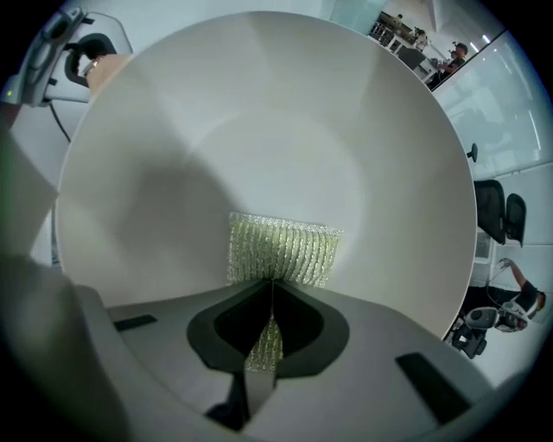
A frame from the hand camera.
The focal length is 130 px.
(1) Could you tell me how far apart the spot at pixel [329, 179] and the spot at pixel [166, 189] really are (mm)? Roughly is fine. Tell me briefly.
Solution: It's about 167 millimetres.
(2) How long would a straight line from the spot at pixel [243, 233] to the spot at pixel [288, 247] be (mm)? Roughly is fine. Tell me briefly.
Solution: Roughly 45 millimetres.
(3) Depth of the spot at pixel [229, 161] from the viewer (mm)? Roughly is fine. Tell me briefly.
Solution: Roughly 114 millimetres from the viewpoint.
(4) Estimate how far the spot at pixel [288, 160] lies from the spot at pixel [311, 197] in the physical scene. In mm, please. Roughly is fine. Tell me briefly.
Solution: About 41 millimetres.
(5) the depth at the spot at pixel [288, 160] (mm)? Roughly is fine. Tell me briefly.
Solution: 116 millimetres.
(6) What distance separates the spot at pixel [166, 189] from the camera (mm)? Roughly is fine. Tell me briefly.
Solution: 111 millimetres or so.
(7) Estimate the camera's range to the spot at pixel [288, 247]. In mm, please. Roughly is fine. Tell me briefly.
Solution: Somewhere near 120 millimetres.
